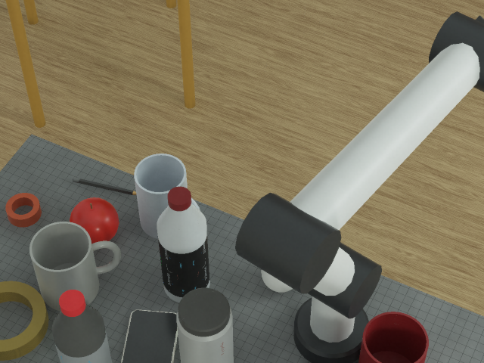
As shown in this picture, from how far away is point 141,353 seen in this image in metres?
1.445

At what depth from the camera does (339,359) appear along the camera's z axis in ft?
4.650

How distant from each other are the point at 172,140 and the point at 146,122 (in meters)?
0.089

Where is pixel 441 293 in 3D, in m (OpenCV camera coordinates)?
(0.441, 0.249, 2.396)

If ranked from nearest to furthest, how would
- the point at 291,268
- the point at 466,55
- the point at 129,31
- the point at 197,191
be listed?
the point at 291,268, the point at 466,55, the point at 197,191, the point at 129,31

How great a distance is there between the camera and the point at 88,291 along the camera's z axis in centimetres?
148.2

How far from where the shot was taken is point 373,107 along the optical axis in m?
2.748

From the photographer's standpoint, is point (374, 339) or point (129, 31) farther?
point (129, 31)

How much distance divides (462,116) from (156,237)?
1.362 metres

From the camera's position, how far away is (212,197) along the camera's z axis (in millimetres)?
2569

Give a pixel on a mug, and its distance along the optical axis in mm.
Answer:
[64, 254], 1525 mm

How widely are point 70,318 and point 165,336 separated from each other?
20.9 cm

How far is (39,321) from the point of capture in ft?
4.785

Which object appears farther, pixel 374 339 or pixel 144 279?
pixel 144 279

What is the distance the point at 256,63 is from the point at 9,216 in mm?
1372

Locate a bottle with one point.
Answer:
(182, 245)

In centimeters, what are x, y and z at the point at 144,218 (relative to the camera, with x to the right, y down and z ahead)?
(-13.9, 5.4, 155.1)

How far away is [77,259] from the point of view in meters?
1.533

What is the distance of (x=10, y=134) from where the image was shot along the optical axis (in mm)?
2697
